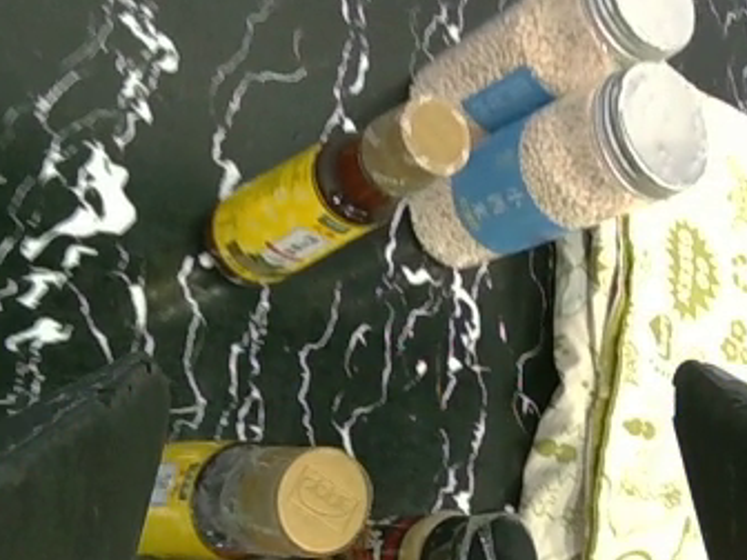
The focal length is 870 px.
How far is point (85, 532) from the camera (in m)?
0.112
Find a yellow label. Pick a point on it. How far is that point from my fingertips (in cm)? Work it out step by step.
Where the fingertips would meet: pixel (425, 378), depth ≈ 14.9 cm
Yellow label: pixel (272, 230), depth ≈ 34.0 cm
Ahead = object depth - fingertip depth = 34.0 - 14.9 = 19.1 cm
Right of the fingertips ≈ -6.2 cm
Down from the fingertips ≈ -3.3 cm
Total distance = sqrt(ahead^2 + right^2 + down^2) = sqrt(19.1^2 + (-6.2)^2 + (-3.3)^2) = 20.4 cm
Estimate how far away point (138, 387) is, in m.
0.132
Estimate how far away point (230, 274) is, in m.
0.384
